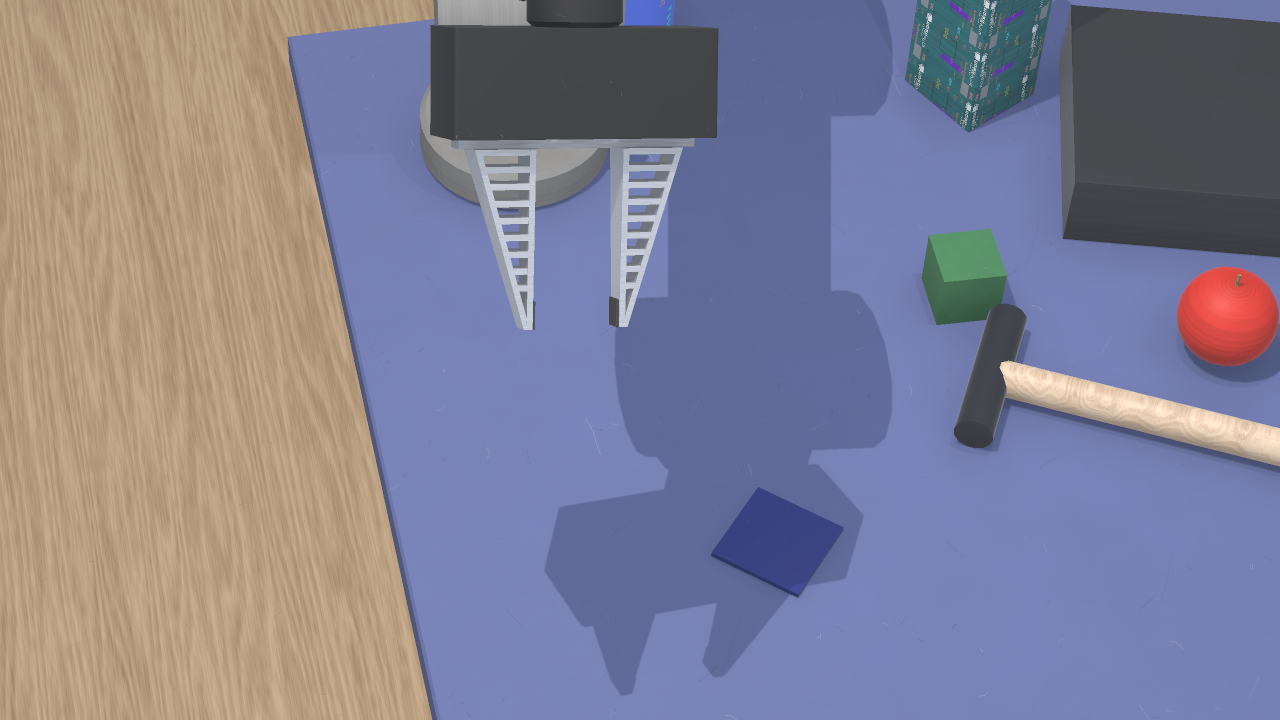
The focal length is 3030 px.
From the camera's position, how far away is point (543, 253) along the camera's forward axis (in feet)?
6.948

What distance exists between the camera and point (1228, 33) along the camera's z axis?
2.209 m

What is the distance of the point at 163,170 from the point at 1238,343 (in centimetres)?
143.3

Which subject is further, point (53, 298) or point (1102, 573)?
point (53, 298)

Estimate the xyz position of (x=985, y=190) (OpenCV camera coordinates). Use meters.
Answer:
(0.249, -0.122, 2.177)

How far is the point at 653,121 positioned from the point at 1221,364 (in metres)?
0.592

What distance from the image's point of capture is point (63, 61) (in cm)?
323.7

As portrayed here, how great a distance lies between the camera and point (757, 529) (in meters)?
1.962

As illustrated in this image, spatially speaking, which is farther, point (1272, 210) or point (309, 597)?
point (309, 597)

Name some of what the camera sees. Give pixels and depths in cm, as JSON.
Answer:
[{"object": "hammer", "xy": [1089, 400], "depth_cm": 202.2}, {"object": "tile", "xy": [777, 542], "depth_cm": 195.6}]

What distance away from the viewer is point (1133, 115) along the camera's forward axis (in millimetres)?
2149

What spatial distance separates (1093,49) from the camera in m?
2.192

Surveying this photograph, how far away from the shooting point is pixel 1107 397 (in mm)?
2021

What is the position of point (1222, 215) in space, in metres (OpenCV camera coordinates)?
(0.408, -0.101, 2.118)

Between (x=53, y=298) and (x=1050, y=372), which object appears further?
(x=53, y=298)

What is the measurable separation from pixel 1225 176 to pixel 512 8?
1.685 feet

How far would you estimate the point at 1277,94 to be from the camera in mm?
2169

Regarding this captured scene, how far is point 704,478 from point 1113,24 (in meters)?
0.494
